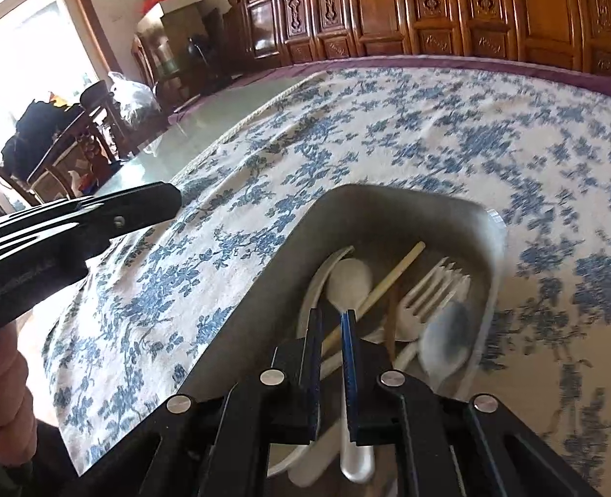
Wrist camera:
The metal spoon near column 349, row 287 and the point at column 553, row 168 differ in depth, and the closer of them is the metal spoon near column 349, row 287.
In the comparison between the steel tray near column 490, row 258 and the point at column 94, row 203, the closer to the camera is the point at column 94, row 203.
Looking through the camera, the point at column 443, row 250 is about 18.8 centimeters away.
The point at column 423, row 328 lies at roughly 15.8 centimeters from the camera.
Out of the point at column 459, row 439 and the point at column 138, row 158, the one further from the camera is the point at column 138, row 158.
